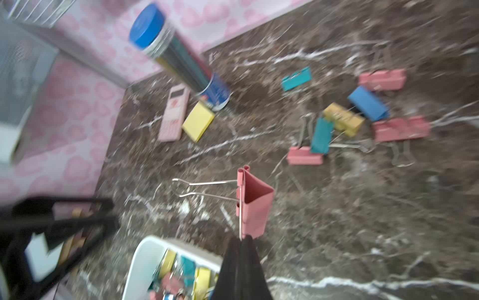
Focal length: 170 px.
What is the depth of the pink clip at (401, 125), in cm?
23.5
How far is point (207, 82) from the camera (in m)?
0.34
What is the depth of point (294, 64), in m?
0.34
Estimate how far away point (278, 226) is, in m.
0.27
